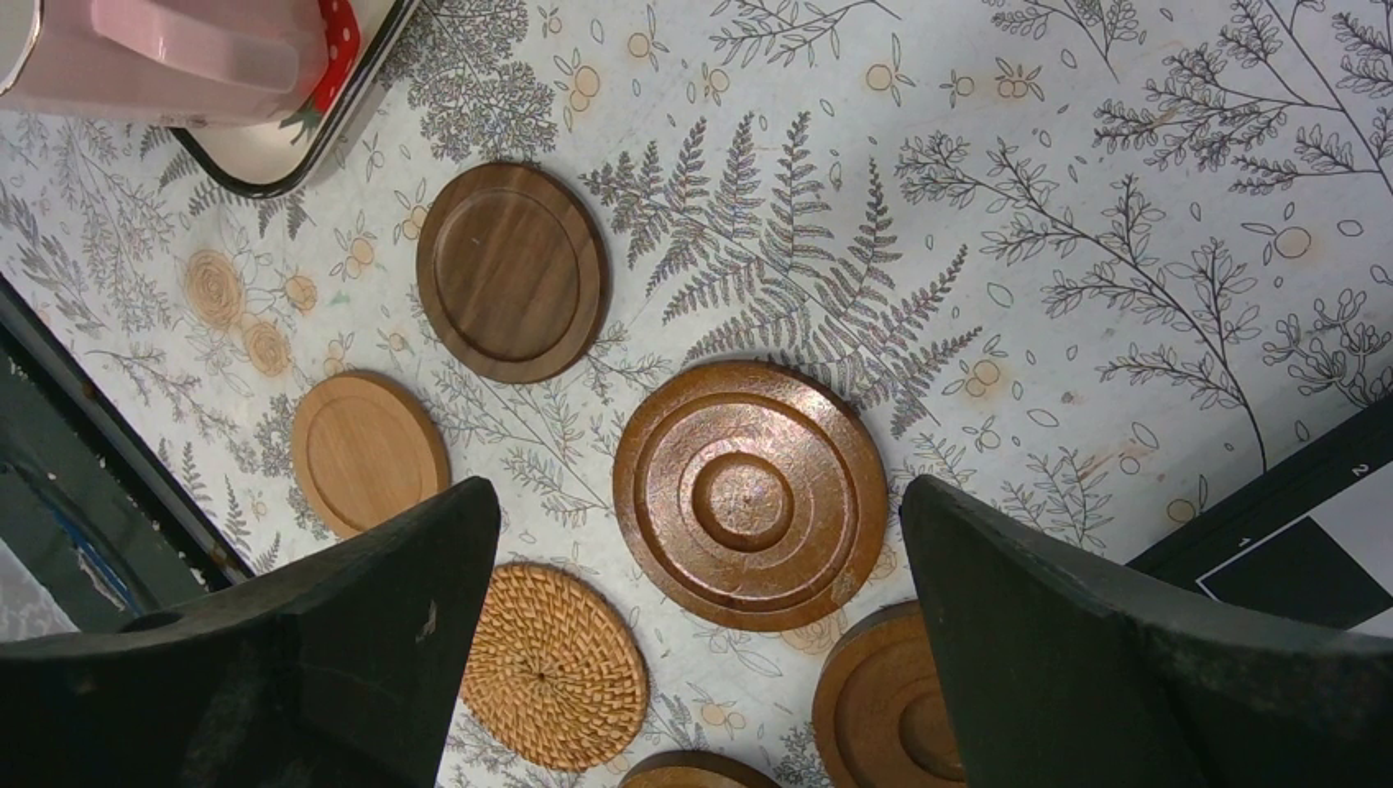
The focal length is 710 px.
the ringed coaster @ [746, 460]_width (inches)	4.3
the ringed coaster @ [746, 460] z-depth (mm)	276
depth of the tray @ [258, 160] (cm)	30.9
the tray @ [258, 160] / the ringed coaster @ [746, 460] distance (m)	0.251
